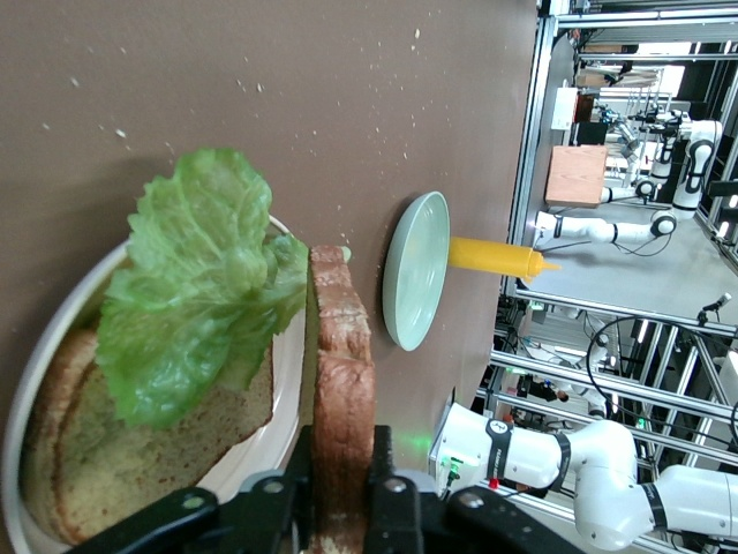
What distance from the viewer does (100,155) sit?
184mm

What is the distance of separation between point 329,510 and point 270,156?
0.220 m

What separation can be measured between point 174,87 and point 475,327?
3.571ft

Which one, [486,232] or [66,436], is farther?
[486,232]

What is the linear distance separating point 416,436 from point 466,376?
1.482 feet

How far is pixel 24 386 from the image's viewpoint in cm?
15.6

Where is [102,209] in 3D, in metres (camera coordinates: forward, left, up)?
(0.188, 0.115, 0.031)

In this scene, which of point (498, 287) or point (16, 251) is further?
point (498, 287)

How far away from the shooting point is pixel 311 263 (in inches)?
6.87

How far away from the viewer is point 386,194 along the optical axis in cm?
47.1

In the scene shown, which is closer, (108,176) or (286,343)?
(108,176)

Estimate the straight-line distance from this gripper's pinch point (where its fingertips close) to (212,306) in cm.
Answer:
7.8

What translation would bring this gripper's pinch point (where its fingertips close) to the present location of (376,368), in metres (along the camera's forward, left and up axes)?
(0.372, -0.015, -0.042)

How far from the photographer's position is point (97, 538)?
3.78 inches

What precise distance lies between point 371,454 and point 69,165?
0.518 feet

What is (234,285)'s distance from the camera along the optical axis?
186 millimetres

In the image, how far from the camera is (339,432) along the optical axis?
12.7cm

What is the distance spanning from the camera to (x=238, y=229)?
0.189 metres

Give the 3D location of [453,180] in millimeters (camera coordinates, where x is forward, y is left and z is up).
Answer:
(716, -129, 162)

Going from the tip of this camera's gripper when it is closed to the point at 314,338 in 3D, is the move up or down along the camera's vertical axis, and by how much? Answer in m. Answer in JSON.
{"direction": "up", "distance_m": 0.043}

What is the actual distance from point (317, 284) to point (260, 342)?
0.200ft

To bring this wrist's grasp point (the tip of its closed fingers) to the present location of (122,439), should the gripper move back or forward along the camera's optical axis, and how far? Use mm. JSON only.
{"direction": "forward", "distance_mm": 23}

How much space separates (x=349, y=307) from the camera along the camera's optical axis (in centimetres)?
14.7

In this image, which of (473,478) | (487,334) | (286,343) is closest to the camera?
(286,343)

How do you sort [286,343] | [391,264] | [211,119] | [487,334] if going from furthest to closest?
[487,334], [391,264], [286,343], [211,119]

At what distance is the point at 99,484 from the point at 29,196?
0.381 ft

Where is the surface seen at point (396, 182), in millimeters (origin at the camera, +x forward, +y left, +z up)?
(490, -25, 108)
